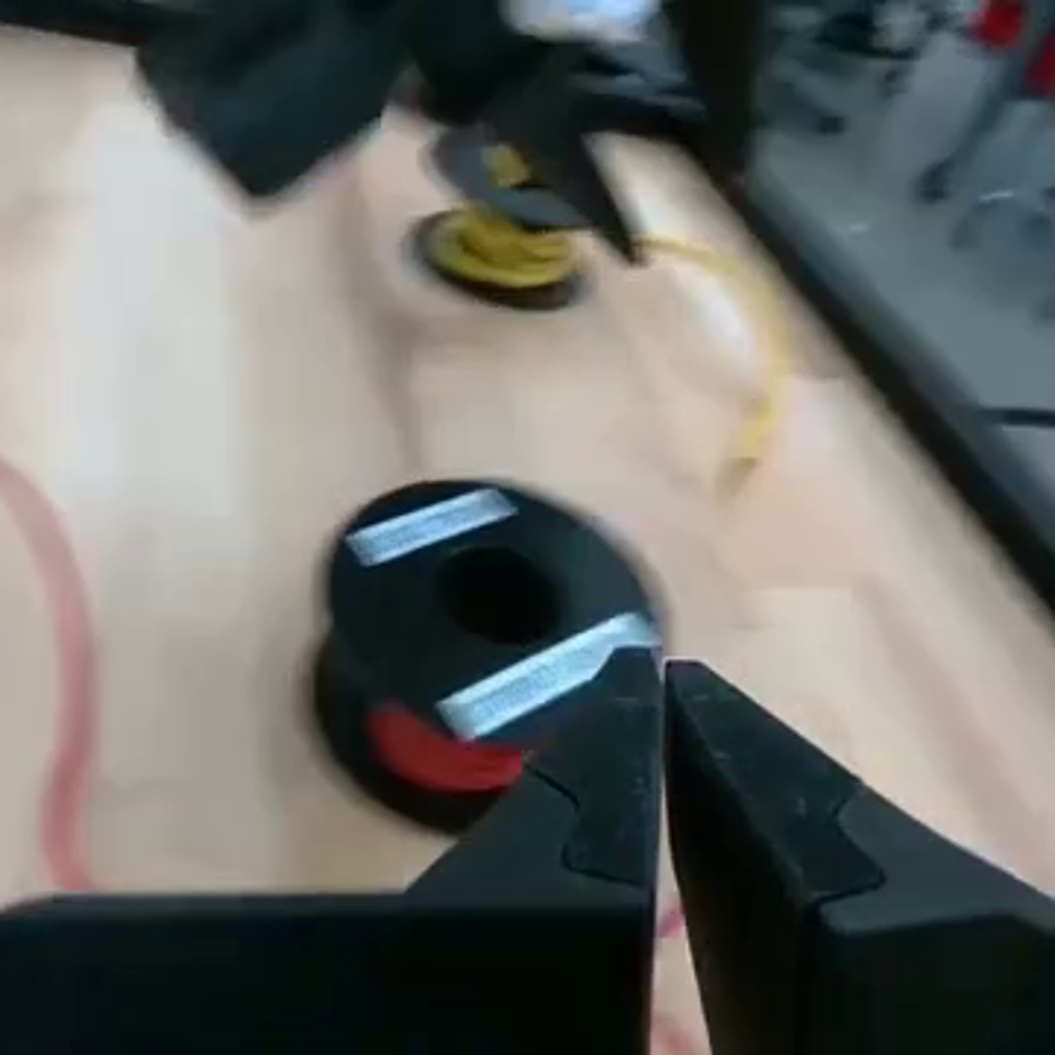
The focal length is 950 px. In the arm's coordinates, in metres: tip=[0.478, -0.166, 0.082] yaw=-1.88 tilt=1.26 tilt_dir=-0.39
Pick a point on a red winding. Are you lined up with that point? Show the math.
Red winding: at (455, 766)
Going straight down, the gripper lands at: (511, 1015)
Offset right in the picture ≈ -0.017 m
Offset up in the picture ≈ 0.030 m
Picture right, in the arm's axes = (cos(yaw), sin(yaw)) = (cos(-1.88), sin(-1.88)) = (-0.304, -0.953)
Picture up, in the arm's axes = (-sin(yaw), cos(yaw)) = (0.953, -0.304)
Move = offset right × picture right + offset up × picture up = -0.017 × (-0.304, -0.953) + 0.030 × (0.953, -0.304) = (0.034, 0.007) m
New position = tip + move = (0.478, -0.166) + (0.034, 0.007) = (0.512, -0.159) m
Length of the move = √(0.034² + 0.007²) = 0.035 m
Lined up (within 0.02 m)? 0.035 ≥ 0.02, so no
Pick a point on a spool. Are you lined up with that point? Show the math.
Spool: at (487, 596)
Going straight down, the gripper lands at: (511, 1015)
Offset right in the picture ≈ -0.016 m
Offset up in the picture ≈ 0.069 m
Picture right, in the arm's axes = (cos(yaw), sin(yaw)) = (cos(-1.88), sin(-1.88)) = (-0.304, -0.953)
Picture up, in the arm's axes = (-sin(yaw), cos(yaw)) = (0.953, -0.304)
Move = offset right × picture right + offset up × picture up = -0.016 × (-0.304, -0.953) + 0.069 × (0.953, -0.304) = (0.071, -0.006) m
New position = tip + move = (0.478, -0.166) + (0.071, -0.006) = (0.549, -0.172) m
Length of the move = √(0.071² + (-0.006)²) = 0.071 m
Lined up (within 0.02 m)? 0.071 ≥ 0.02, so no
